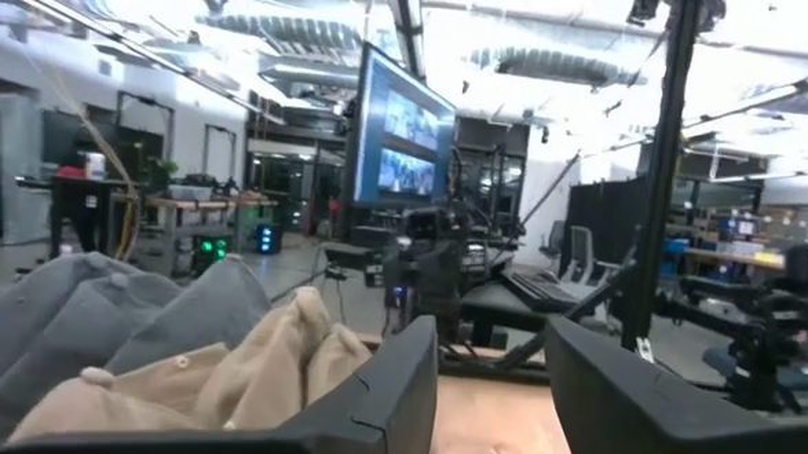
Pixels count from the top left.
- What planar move lines the claw up with the tan hat located at x=80, y=407, no forward motion (mm)? Answer in a sentence.
- Aligning the claw with the tan hat located at x=80, y=407 in the gripper frame takes 175mm left and 79mm down.
- how far is the fabric located at x=215, y=311 away from the gripper tips
Give it in mm. Answer in a sentence.
- From the fingertips, the distance to the fabric located at x=215, y=311 comes to 312mm.
- How far ahead, along the approach direction, is the tan hat located at x=80, y=407 from the gripper fingers (mm)? Answer in a sentence.
- Looking down the gripper's axis, the fingertips are behind the tan hat located at x=80, y=407 by 67mm.
